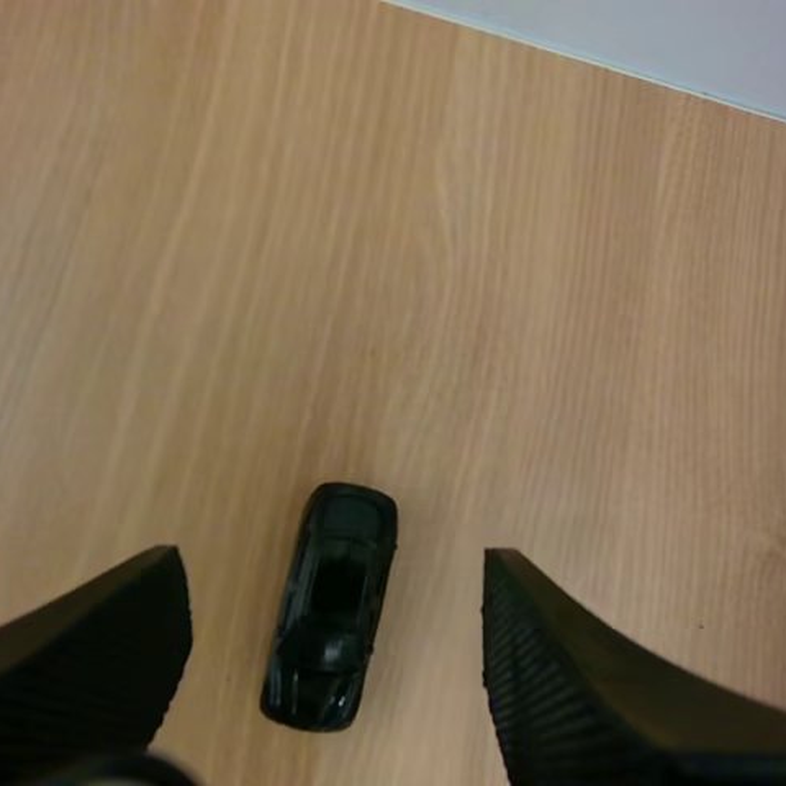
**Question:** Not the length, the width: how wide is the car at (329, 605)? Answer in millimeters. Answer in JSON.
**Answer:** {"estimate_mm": 27}

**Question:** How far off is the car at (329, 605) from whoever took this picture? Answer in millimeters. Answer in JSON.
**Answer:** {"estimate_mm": 168}

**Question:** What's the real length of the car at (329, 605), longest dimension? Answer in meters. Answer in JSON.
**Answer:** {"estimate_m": 0.066}

